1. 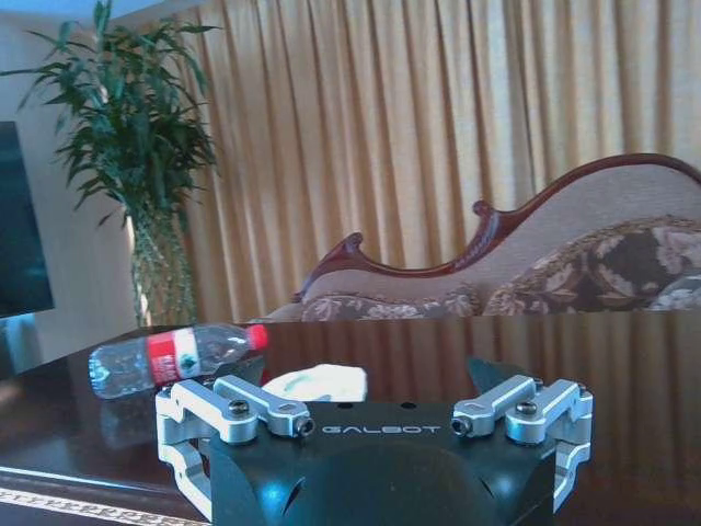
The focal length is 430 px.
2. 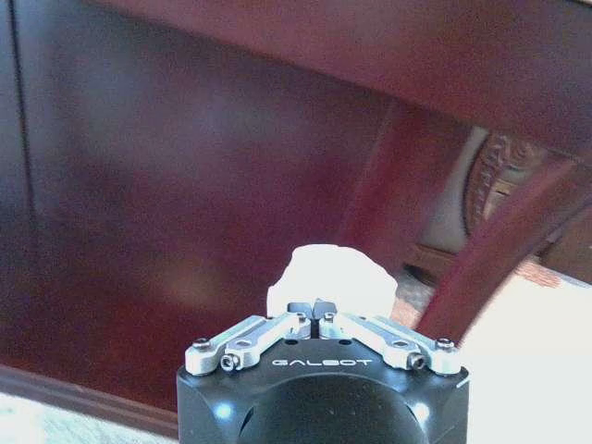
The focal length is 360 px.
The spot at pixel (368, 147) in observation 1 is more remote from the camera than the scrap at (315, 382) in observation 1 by 2.00 m.
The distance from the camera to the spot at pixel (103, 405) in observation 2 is 0.56 m.
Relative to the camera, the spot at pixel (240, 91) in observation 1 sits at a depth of 2.57 m.
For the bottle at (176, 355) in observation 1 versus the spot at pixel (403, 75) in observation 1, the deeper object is the spot at pixel (403, 75) in observation 1.
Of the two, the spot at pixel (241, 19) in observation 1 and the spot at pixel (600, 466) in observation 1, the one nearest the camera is the spot at pixel (600, 466) in observation 1.
